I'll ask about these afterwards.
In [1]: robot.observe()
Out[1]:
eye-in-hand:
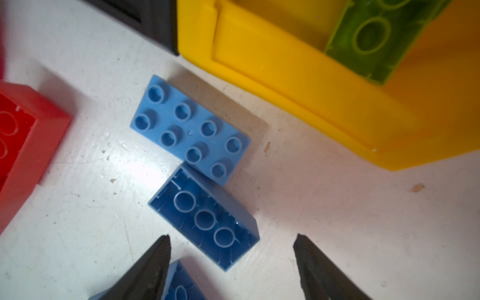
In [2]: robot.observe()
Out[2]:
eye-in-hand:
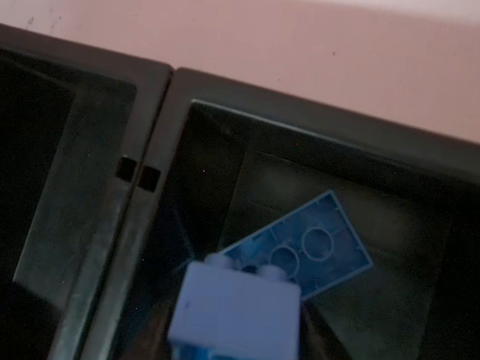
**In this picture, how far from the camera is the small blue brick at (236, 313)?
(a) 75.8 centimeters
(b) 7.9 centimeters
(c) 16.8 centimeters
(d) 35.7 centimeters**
b

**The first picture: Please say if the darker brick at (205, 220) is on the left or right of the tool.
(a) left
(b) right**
a

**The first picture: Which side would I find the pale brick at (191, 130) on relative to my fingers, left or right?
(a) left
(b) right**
a

